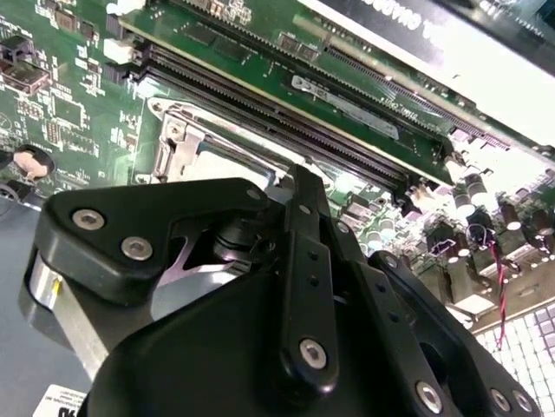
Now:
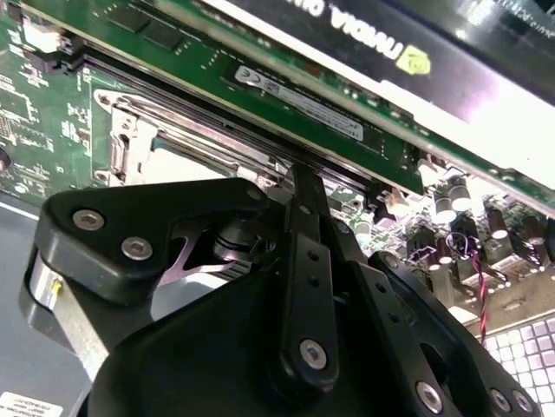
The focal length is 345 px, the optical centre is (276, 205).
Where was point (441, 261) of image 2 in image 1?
[460, 253]
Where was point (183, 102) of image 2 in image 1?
[232, 109]
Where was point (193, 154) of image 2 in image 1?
[235, 156]
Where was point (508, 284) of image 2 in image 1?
[521, 273]
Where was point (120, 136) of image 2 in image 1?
[168, 141]
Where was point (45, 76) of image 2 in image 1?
[104, 86]
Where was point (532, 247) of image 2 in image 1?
[542, 238]
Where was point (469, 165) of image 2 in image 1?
[517, 144]
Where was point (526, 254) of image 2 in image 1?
[538, 244]
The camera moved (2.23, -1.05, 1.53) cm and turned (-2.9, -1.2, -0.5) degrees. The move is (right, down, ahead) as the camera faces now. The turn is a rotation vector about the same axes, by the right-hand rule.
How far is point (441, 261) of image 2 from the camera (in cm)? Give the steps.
In image 1: (460, 253)
Lens distortion: small
Corrected for the turn = (460, 253) rotated by (2.9, 1.2, 0.5) degrees = (468, 237)
Shift in x = 468 - 441 = 27 px
Pixels from centre = 468 - 276 = 192 px
Depth = (focal length × move right - pixels from centre × move ahead) / shift = (345 × 2.23 - 192 × 1.53) / 27 = (769.35 - 293.76) / 27 = 475.59 / 27 = 17.6 cm
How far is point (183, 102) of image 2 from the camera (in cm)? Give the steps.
In image 1: (232, 109)
Lens distortion: small
Corrected for the turn = (232, 109) rotated by (2.9, 1.2, 0.5) degrees = (240, 90)
Shift in x = 240 - 183 = 57 px
Pixels from centre = 240 - 276 = -36 px
Depth = (focal length × move right - pixels from centre × move ahead) / shift = (345 × 2.23 - (-36) × 1.53) / 57 = (769.35 - (-55.08)) / 57 = 824.43 / 57 = 14.5 cm
